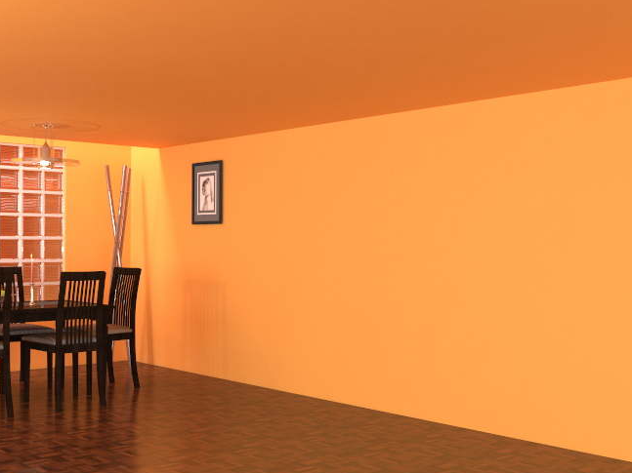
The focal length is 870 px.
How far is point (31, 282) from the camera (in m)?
5.43
